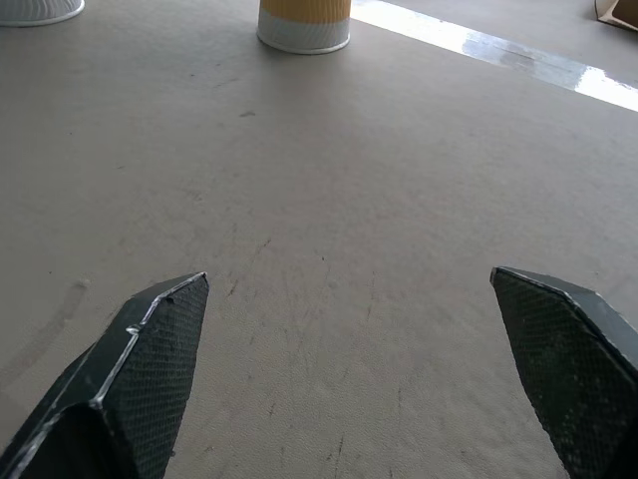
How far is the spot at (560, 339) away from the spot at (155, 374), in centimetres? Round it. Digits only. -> 8
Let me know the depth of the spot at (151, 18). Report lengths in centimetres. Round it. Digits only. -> 30
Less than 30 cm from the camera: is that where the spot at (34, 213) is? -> Yes.
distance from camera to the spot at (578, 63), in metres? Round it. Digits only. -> 0.31
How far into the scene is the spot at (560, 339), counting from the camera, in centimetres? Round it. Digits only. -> 7
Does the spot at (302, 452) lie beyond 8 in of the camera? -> No.
